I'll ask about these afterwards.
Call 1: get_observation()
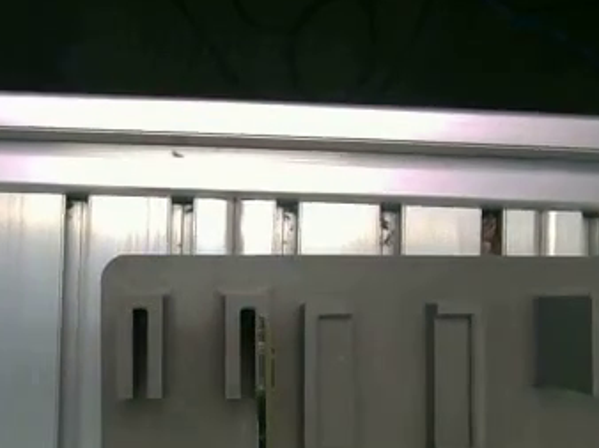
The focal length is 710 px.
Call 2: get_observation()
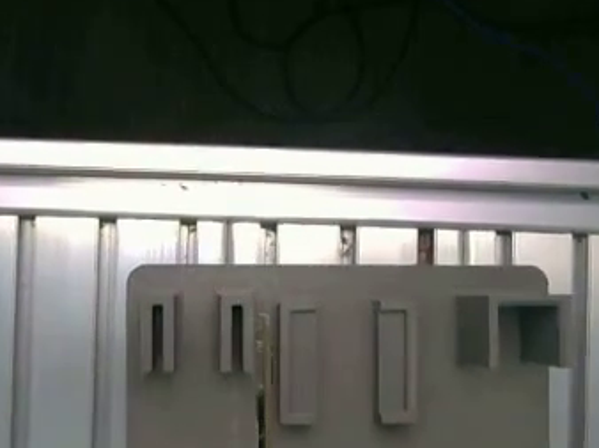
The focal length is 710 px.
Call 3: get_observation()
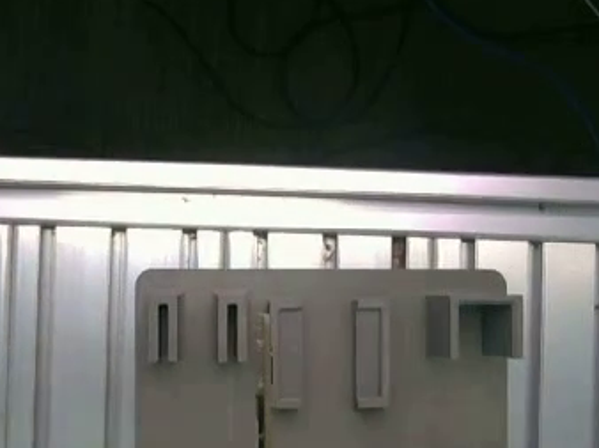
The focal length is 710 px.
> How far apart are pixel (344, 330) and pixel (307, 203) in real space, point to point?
Looks like 7.5 centimeters.
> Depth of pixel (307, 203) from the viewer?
Pixel (307, 203) sits about 40.7 centimeters away.
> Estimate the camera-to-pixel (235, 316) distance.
37.2 centimeters or so.
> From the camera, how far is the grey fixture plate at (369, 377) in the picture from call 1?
I'd say 25.9 centimeters.
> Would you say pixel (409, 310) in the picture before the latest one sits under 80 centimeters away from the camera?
Yes.
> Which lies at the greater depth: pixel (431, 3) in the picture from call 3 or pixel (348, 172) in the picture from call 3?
That's pixel (431, 3) in the picture from call 3.
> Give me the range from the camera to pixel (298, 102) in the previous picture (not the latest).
About 122.2 centimeters from the camera.
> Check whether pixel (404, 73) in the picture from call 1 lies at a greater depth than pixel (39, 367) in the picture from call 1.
Yes.
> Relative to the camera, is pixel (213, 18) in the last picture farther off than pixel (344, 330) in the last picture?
Yes.
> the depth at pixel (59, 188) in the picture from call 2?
34.0 centimeters or so.
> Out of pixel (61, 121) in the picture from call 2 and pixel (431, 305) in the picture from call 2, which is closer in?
Closer: pixel (431, 305) in the picture from call 2
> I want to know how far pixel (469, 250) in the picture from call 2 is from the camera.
Approximately 36.5 centimeters.
